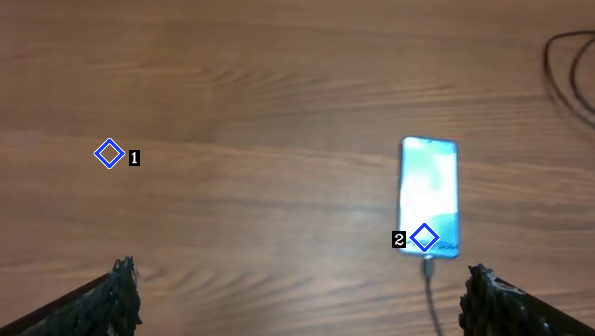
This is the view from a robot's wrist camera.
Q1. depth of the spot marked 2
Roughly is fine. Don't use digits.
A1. Forty-three centimetres

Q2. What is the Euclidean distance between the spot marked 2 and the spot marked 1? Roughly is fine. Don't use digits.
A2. Forty-two centimetres

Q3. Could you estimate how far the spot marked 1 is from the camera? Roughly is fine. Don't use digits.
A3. Forty-six centimetres

